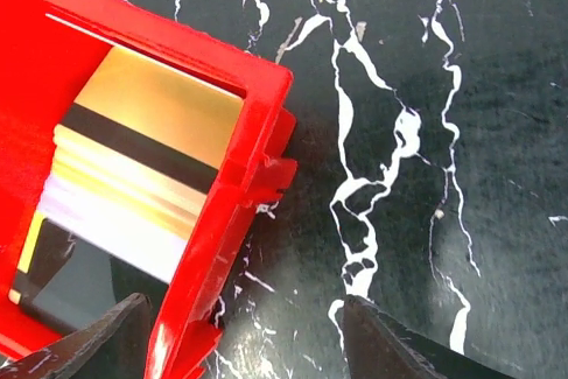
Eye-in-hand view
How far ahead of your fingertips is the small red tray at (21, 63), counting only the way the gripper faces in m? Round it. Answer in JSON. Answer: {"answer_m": 0.09}
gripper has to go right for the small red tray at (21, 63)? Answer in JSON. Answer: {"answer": false}
